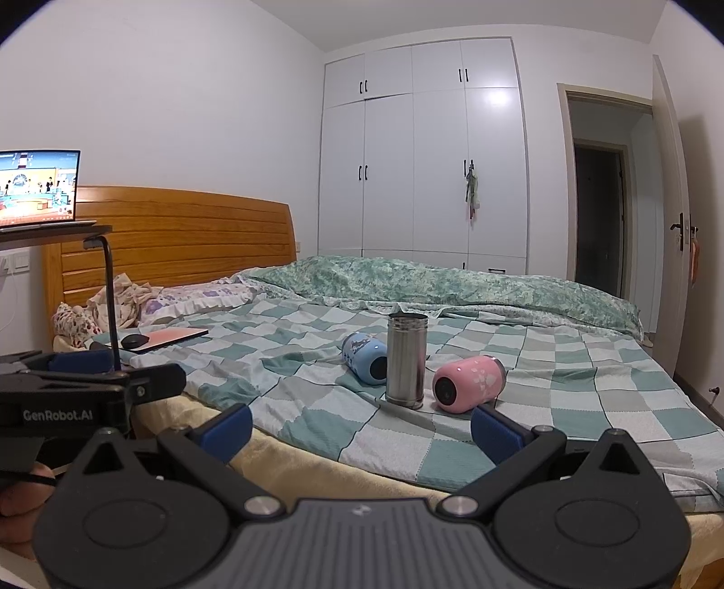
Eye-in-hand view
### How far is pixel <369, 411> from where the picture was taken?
19.6 inches from the camera.

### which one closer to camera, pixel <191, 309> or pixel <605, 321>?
I'd say pixel <605, 321>.

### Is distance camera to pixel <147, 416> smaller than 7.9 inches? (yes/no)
No

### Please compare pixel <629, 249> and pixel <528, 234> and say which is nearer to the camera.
pixel <528, 234>

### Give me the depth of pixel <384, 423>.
It's roughly 18.0 inches from the lens.

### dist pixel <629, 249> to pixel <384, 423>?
My estimate is 133.3 inches.

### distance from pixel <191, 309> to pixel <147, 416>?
The distance is about 28.5 inches.

